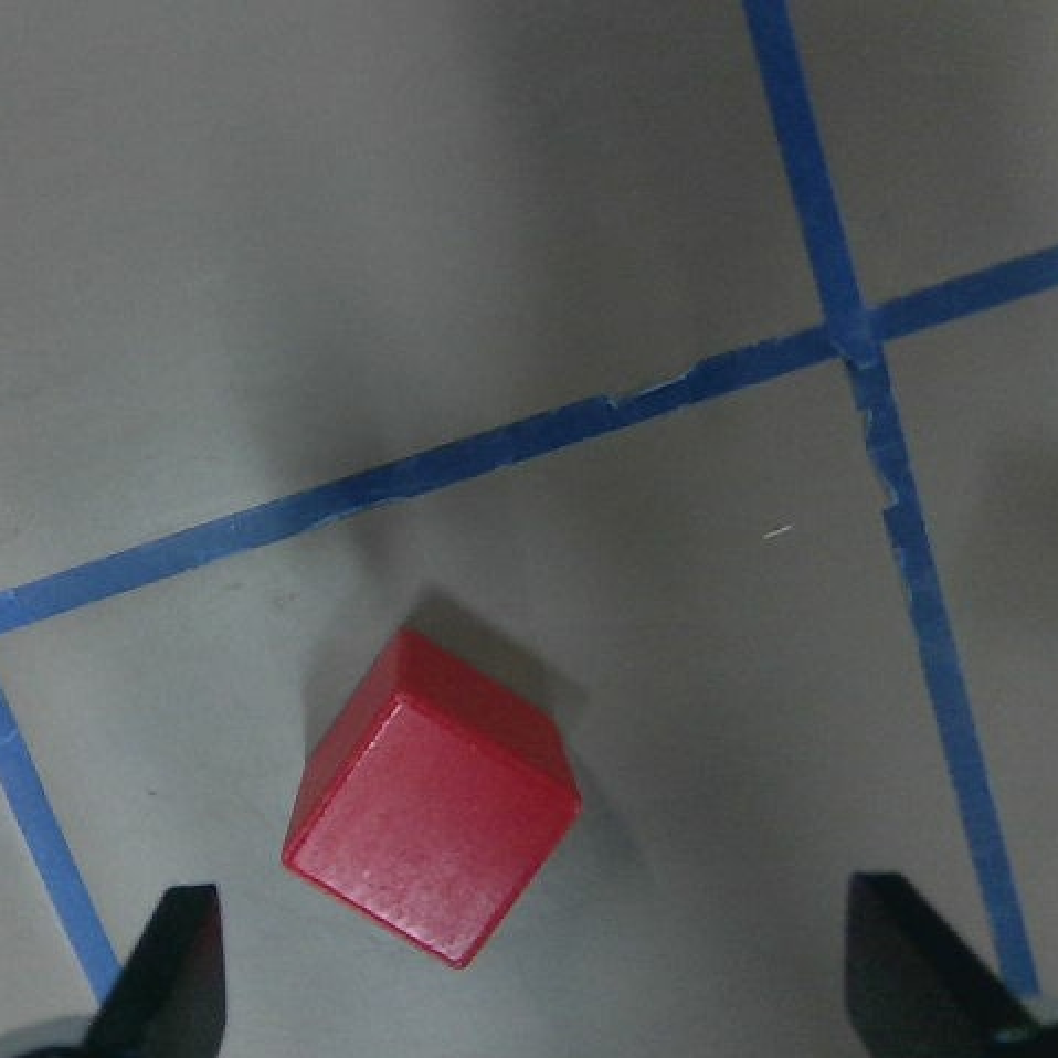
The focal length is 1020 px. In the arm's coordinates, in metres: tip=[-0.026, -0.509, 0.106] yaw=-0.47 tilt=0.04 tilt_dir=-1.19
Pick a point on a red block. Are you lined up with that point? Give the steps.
Red block: at (438, 794)
Spot straight below the gripper: (499, 763)
Gap right in the image ≈ -0.014 m
Gap up in the image ≈ -0.006 m
Image right, in the arm's axes = (cos(yaw), sin(yaw)) = (cos(-0.47), sin(-0.47)) = (0.892, -0.453)
Image up, in the arm's axes = (-sin(yaw), cos(yaw)) = (0.453, 0.892)
Move = gap right × image right + gap up × image up = -0.014 × (0.892, -0.453) + (-0.006) × (0.453, 0.892) = (-0.015, 0.001) m
Goal = tip + move = (-0.026, -0.509) + (-0.015, 0.001) = (-0.041, -0.508) m
Distance to move = √((-0.015)² + 0.001²) = 0.015 m
Lined up (within 0.02 m)? 0.015 < 0.02, so yes
